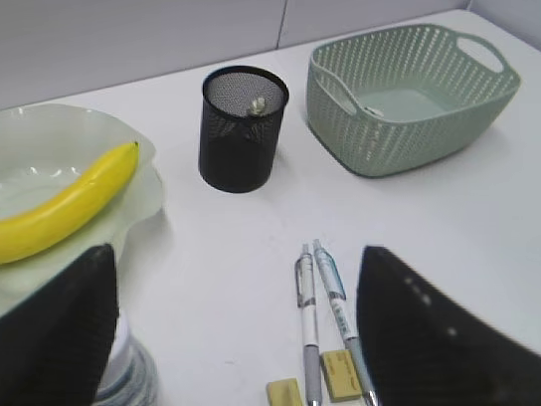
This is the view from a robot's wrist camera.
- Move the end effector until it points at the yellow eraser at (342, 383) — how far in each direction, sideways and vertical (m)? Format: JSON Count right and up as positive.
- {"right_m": 0.078, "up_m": -0.202}
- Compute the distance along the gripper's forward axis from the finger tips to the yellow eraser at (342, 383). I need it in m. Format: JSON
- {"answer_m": 0.165}
